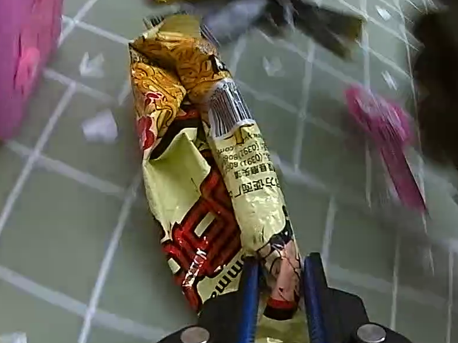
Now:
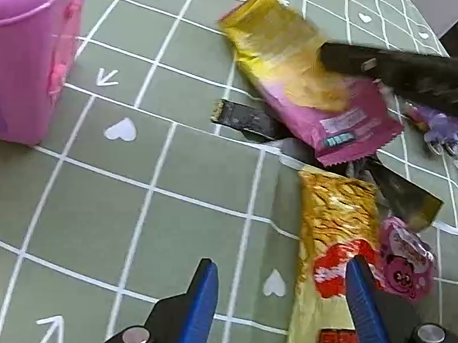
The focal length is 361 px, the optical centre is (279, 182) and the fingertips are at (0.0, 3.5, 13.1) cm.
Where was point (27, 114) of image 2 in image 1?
out of view
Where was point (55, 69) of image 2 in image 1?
[23, 53]
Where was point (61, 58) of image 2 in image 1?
[33, 41]
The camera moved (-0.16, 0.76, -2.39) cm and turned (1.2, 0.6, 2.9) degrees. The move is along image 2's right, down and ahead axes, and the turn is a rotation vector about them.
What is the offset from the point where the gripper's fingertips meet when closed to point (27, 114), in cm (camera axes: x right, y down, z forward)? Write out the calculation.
In image 1: out of view, so can't triangulate
Depth ≈ 11.9 cm
Right of the camera ≈ -10.3 cm
Down from the camera ≈ -2.8 cm
Offset = (right, down, depth) - fingertips = (-10.3, -2.8, 11.9) - (0.0, 3.5, 13.1) = (-10.3, -6.3, -1.2) cm
Between the fingers? no
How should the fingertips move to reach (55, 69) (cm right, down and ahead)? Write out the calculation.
In image 1: (23, 53)
Lens distortion: too large to triangulate
Depth ≈ 12.3 cm
Right of the camera ≈ -9.3 cm
Down from the camera ≈ -4.7 cm
Offset = (right, down, depth) - fingertips = (-9.3, -4.7, 12.3) - (0.0, 3.5, 13.1) = (-9.3, -8.2, -0.8) cm
Between the fingers? no
